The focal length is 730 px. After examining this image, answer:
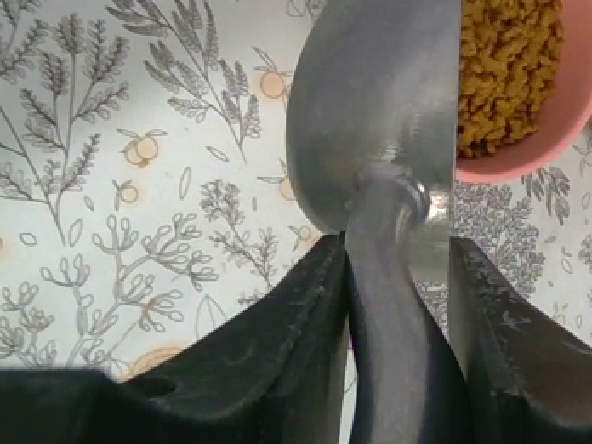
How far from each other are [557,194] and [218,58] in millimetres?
199

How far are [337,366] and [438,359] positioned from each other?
0.02 m

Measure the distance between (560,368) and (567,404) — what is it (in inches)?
0.51

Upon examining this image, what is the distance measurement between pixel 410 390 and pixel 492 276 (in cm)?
2.4

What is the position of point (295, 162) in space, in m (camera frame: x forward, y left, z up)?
(0.166, 0.000, 0.014)

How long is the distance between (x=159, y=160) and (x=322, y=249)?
0.20m

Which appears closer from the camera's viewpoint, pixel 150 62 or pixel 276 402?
pixel 276 402

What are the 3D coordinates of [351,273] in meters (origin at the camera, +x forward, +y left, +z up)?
(0.129, -0.010, -0.009)

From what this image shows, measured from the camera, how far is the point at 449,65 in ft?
0.49

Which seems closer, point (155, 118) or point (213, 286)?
point (155, 118)

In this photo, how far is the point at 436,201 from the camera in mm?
151

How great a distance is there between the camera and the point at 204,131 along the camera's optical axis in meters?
0.32

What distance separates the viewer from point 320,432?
102 mm

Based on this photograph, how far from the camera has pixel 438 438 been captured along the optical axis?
99 millimetres

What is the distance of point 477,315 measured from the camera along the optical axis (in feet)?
0.33

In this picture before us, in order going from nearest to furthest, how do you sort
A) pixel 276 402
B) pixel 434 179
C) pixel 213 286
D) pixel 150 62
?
pixel 276 402, pixel 434 179, pixel 150 62, pixel 213 286

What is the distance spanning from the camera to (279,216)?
34.1 cm

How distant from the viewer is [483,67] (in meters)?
0.30

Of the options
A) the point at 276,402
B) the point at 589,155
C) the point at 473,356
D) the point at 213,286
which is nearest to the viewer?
the point at 276,402

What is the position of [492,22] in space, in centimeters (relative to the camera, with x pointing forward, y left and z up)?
(30.4, -8.5, 8.6)

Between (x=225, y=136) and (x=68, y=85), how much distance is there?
0.07 metres

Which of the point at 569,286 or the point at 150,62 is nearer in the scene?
the point at 150,62

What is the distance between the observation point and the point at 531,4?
31.2 cm
